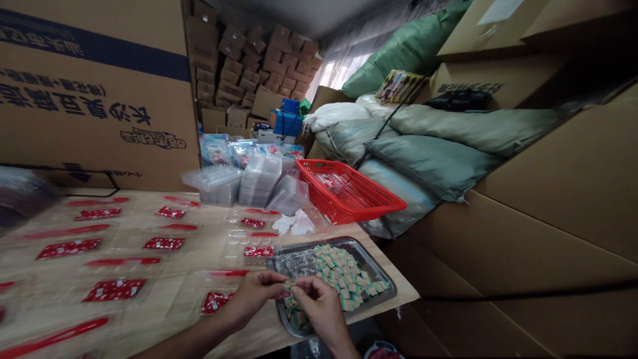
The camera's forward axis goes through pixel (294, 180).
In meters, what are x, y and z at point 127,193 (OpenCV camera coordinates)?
(-0.544, 0.057, 0.515)

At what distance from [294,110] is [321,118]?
620 millimetres

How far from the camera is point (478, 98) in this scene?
2.168 feet

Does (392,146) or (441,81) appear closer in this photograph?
(392,146)

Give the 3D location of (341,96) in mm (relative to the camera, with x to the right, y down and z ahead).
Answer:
(353, -830, 1186)

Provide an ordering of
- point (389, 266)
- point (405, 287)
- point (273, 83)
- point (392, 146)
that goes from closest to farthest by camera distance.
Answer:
1. point (405, 287)
2. point (389, 266)
3. point (392, 146)
4. point (273, 83)

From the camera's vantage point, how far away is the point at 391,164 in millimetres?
751

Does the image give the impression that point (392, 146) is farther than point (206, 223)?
Yes

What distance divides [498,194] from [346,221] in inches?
20.04

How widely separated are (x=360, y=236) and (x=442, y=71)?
1.165 meters

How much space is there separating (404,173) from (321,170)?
0.377m

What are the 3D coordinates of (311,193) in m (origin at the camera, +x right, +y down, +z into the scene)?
(0.074, 0.077, 0.676)

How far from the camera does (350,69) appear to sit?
8.607ft

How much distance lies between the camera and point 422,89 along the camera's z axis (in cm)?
90.2

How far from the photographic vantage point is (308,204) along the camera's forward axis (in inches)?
26.08

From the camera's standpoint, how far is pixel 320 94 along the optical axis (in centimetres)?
126.9

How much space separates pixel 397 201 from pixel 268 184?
51.6cm

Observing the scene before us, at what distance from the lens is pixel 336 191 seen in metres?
0.806

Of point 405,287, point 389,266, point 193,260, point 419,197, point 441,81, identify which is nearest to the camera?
point 193,260

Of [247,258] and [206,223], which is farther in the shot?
[206,223]

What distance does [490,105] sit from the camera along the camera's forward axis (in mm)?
648

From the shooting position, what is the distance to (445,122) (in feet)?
2.117

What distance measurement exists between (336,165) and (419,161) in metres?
0.369
